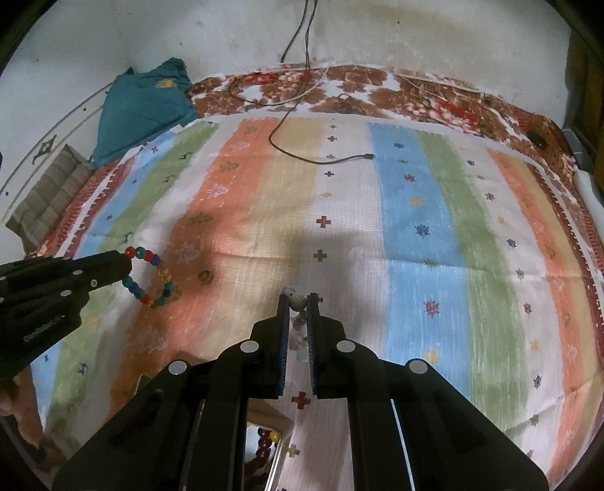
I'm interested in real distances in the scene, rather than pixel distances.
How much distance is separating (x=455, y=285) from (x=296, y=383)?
221 mm

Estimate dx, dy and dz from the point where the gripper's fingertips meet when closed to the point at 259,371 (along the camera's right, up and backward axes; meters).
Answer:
(-0.015, -0.005, 0.061)

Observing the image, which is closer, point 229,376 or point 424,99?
point 229,376

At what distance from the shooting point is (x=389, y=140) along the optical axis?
435 mm

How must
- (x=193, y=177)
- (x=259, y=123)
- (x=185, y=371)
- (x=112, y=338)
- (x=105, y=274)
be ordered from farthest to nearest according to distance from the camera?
(x=259, y=123) > (x=193, y=177) > (x=112, y=338) > (x=105, y=274) > (x=185, y=371)

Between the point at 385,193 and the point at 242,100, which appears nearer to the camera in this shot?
the point at 385,193

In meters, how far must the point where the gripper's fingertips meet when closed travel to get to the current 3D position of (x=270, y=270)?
0.158

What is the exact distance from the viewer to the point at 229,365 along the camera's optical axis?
66 millimetres

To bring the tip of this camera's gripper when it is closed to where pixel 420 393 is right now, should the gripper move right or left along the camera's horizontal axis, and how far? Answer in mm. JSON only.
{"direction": "right", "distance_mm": 34}

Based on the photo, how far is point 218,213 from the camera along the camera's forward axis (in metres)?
0.343

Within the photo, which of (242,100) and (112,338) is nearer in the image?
(112,338)

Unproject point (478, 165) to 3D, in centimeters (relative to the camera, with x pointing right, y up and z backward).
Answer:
(40.2, 18.5, -39.0)

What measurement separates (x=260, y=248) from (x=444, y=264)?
243 millimetres

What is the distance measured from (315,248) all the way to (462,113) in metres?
0.676

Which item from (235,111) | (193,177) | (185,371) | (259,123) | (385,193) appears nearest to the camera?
(185,371)

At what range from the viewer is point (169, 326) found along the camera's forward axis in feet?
0.783

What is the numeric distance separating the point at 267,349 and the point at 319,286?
18.9 centimetres

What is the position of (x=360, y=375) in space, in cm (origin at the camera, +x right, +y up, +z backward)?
(1.8, -4.0, -6.3)

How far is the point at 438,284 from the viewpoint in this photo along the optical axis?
246 mm

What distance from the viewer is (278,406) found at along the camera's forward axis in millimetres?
191

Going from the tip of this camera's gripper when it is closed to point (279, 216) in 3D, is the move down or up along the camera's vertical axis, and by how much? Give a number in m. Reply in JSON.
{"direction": "up", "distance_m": 0.080}

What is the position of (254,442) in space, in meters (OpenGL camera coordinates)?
(-0.045, -0.189, -0.163)

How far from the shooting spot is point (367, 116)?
51.0 centimetres

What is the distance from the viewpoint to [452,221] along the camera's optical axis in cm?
30.2

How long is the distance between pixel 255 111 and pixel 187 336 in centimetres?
58.1

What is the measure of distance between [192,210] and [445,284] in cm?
38.7

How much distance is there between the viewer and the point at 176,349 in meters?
0.224
